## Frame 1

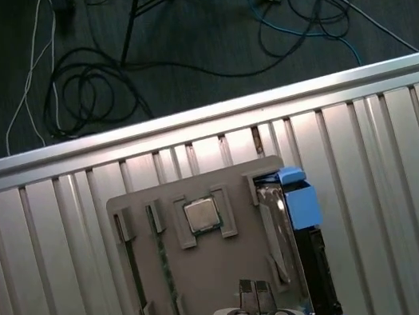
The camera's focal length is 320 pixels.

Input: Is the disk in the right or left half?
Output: right
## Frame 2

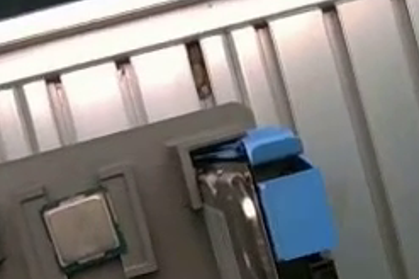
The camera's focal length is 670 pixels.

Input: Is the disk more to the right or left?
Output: right
